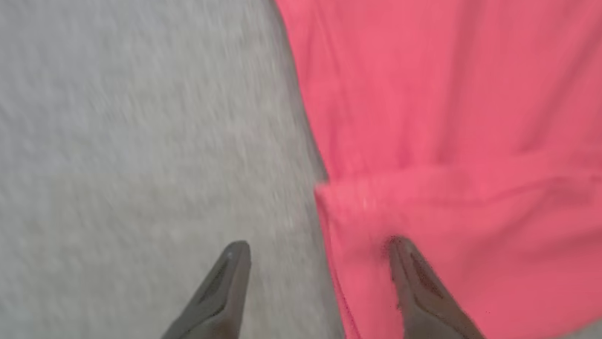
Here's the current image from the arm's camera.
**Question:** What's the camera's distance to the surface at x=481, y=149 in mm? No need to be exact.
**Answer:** 134

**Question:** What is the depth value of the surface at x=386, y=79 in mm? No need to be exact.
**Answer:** 129

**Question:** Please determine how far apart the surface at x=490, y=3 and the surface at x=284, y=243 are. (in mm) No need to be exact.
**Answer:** 123

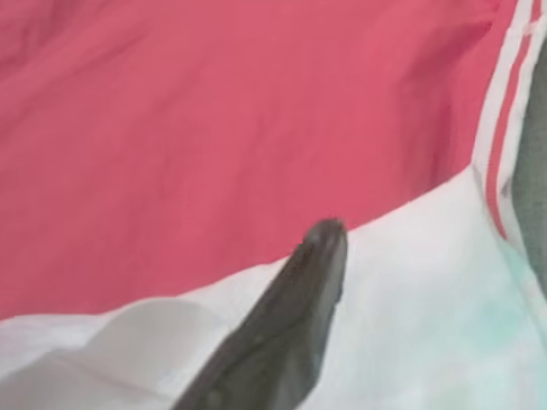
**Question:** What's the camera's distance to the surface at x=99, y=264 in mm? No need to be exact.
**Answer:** 190

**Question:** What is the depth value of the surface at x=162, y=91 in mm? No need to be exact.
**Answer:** 216

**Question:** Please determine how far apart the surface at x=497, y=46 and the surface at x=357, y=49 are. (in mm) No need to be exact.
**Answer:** 48

